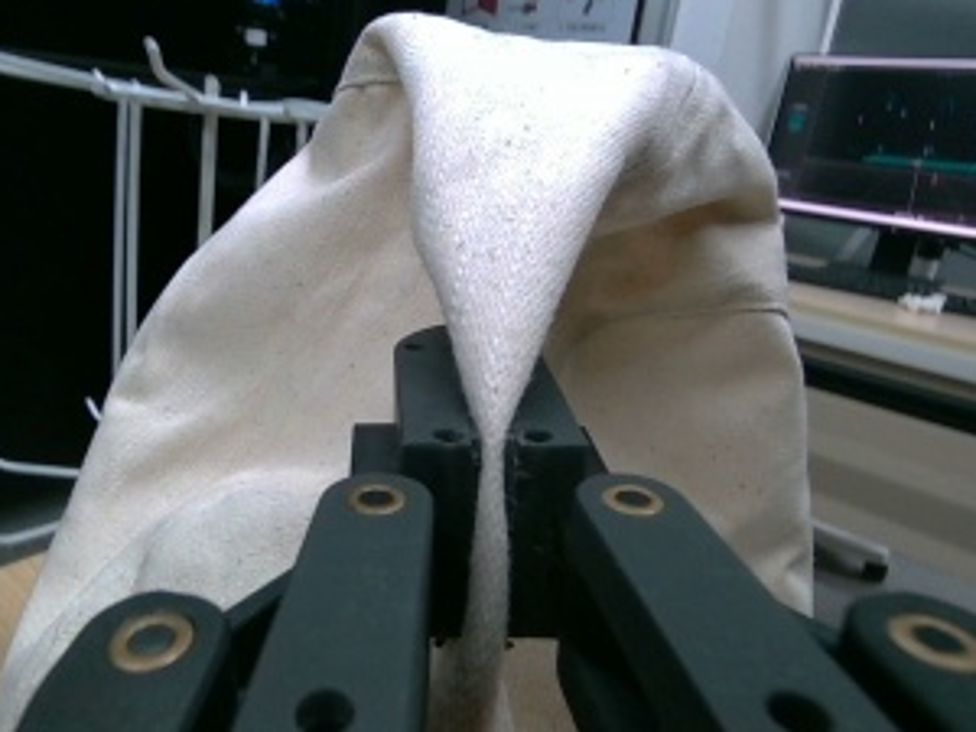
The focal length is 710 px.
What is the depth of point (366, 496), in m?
0.07
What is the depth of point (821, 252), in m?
1.86
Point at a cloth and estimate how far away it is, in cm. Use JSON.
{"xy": [522, 196], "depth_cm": 9.5}
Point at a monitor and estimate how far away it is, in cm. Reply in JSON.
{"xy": [928, 151], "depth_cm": 149.7}
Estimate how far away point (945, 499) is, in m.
1.08
